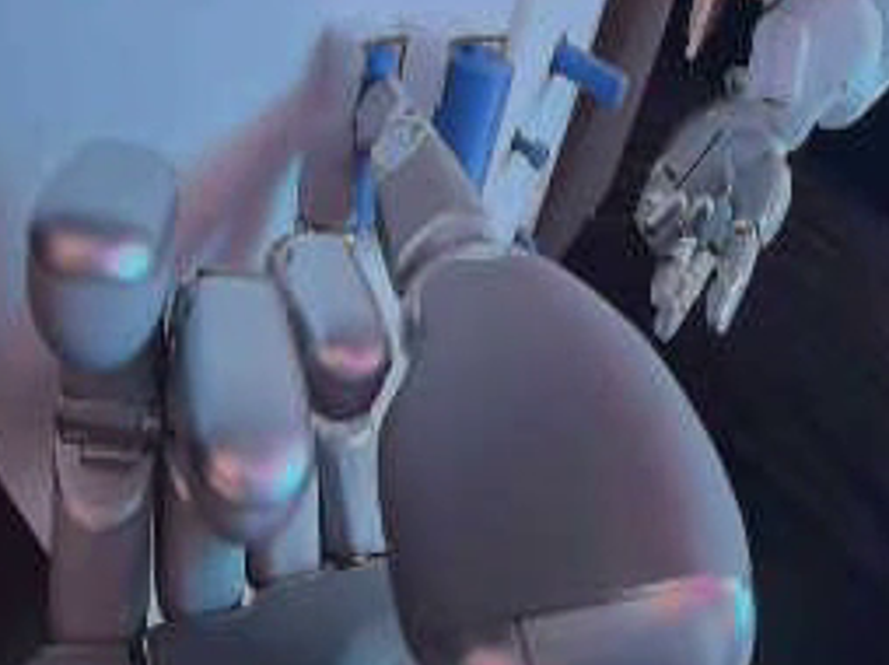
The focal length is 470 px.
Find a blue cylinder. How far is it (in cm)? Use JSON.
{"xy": [477, 78], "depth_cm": 15.4}
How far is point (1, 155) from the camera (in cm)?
7.3
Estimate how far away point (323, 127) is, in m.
0.145
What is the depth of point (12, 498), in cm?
10.5
